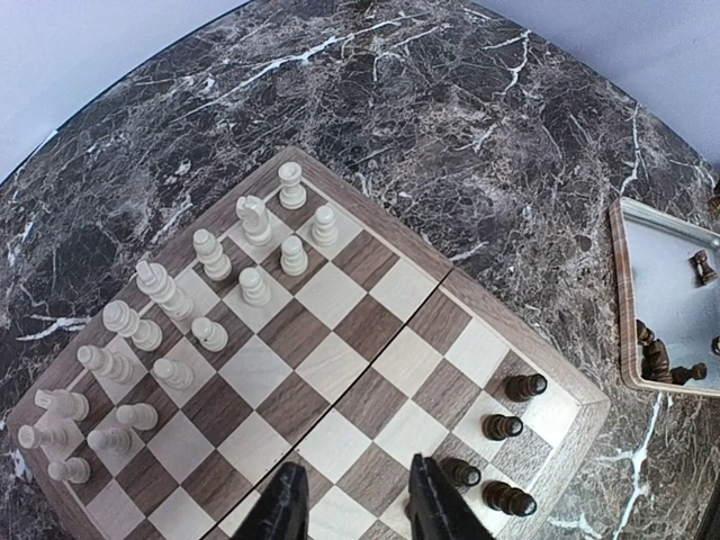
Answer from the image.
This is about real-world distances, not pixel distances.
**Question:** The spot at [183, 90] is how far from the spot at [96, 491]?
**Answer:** Roughly 0.342 m.

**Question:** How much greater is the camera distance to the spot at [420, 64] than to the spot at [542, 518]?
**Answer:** Roughly 0.180 m.

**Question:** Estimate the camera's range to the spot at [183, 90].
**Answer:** Roughly 0.324 m.

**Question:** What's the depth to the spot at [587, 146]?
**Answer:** Roughly 0.325 m.

